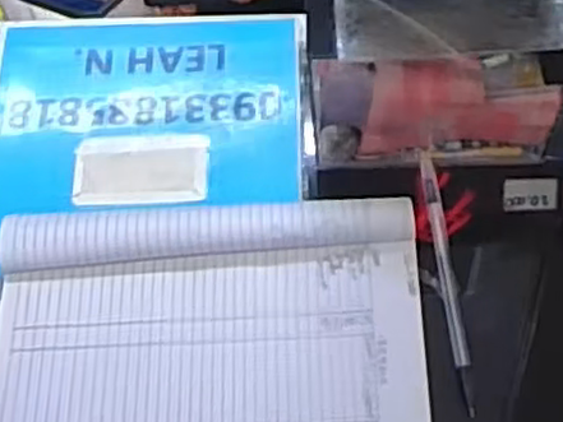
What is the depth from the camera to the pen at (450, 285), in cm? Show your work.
Edge pixels: (423, 151), (471, 416)
Physical size across the line of sight ≈ 16.3 cm
Apparent size = √((471 - 423)² + (416 - 151)²) = 269 px
Focal length ≈ 860 px
Distance = focal length · physical size / apparent size = 860 · 16.3 / 269 = 52.1 cm
